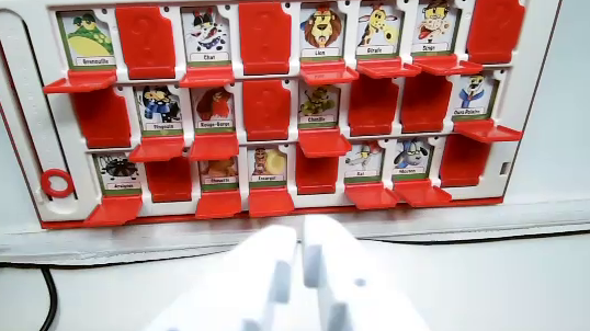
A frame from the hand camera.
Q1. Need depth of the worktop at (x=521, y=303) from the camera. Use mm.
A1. 266 mm

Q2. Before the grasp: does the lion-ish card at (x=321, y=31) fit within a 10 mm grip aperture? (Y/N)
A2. N

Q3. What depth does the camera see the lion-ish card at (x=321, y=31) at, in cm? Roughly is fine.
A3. 21 cm

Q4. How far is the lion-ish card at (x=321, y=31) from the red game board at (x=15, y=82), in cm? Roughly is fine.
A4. 17 cm

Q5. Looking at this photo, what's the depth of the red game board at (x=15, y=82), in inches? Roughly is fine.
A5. 8 in

